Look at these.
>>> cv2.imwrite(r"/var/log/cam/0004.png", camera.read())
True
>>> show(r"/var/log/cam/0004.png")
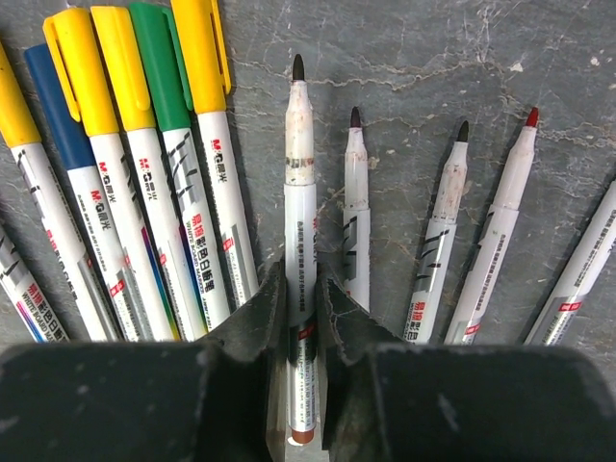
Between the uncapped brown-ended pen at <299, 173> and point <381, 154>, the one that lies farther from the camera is point <381, 154>.
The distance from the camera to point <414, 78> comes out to 0.132 meters.
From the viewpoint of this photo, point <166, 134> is 0.131 meters away.
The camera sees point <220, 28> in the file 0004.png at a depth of 0.127 meters.
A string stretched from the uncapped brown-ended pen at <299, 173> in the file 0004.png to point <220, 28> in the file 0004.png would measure 0.061 meters.
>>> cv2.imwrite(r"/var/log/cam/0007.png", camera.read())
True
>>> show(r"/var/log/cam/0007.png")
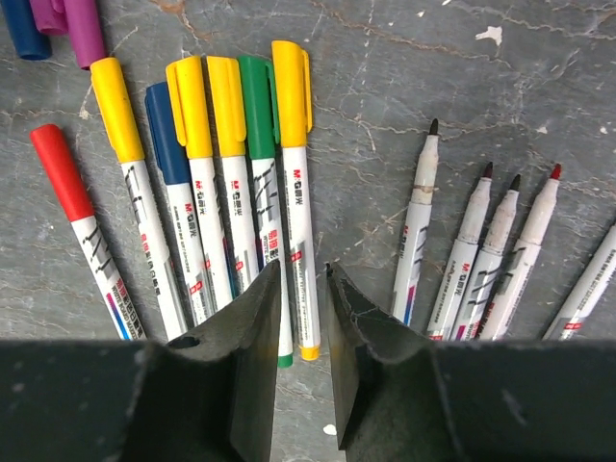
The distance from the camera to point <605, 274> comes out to 0.166 meters.
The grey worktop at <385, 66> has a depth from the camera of 0.158 meters.
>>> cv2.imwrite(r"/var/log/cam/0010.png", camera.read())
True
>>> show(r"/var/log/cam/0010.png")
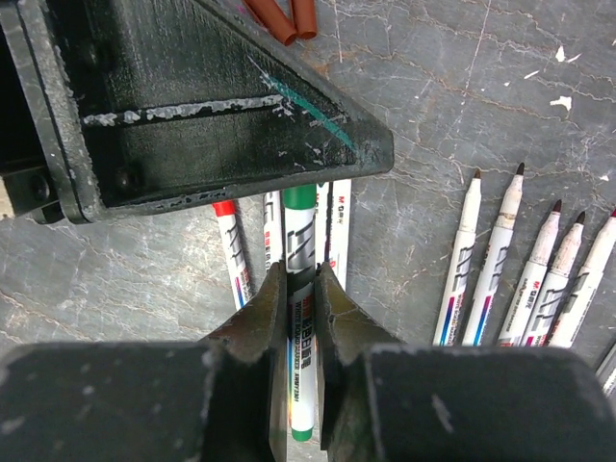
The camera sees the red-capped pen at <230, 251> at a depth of 0.216 meters.
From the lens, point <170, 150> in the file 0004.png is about 0.132 meters away.
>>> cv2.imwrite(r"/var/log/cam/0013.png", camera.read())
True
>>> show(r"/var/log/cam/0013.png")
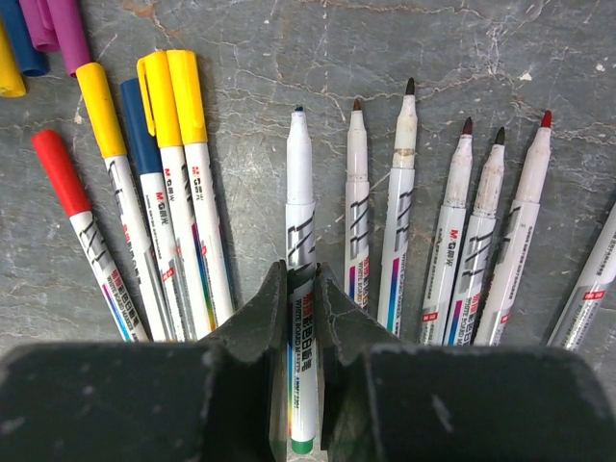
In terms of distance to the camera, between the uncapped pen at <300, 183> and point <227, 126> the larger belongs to point <227, 126>.
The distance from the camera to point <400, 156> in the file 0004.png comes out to 0.139 meters.
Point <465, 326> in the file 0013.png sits 0.157 meters from the camera.
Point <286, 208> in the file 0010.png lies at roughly 0.128 meters from the camera.
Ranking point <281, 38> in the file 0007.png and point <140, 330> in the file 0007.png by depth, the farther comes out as point <140, 330> in the file 0007.png.
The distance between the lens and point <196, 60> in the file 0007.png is 0.149 meters.
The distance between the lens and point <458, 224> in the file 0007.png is 0.172 meters.
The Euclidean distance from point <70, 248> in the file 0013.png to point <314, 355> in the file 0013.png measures 0.141 meters.
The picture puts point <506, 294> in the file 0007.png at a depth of 0.169 meters.
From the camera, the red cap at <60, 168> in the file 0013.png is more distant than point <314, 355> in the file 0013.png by 0.036 meters.
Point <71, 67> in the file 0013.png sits 0.167 meters from the camera.
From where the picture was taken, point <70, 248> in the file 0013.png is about 0.193 meters away.
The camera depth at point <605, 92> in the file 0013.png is 0.144 meters.
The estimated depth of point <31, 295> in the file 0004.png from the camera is 0.150 meters.
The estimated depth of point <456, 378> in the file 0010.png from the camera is 0.033 meters.
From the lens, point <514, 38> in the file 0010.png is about 0.199 meters away.
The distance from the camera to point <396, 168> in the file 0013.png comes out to 0.153 meters.
